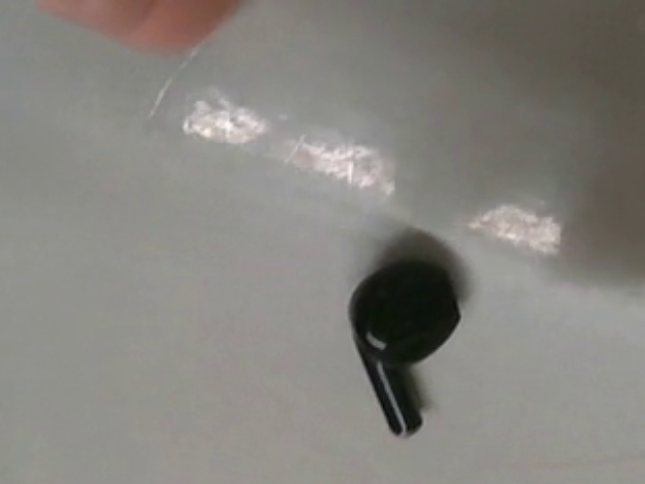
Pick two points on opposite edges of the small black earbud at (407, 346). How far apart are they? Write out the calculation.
Physical size ~ 1.5 cm
Opposite edges: (365, 363), (455, 327)
Apparent size = sqrt((455 - 365)**2 + (363 - 327)**2) = 97 px
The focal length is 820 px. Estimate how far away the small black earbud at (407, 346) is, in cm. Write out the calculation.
Distance = focal length * physical size / apparent size = 820 * 1.5 / 97 = 12.7 cm
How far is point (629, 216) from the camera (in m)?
0.109
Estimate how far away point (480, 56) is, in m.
0.104
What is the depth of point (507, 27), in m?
0.101
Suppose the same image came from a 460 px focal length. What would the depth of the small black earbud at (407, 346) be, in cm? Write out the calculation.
Distance = focal length * physical size / apparent size = 460 * 1.5 / 97 = 7.1 cm
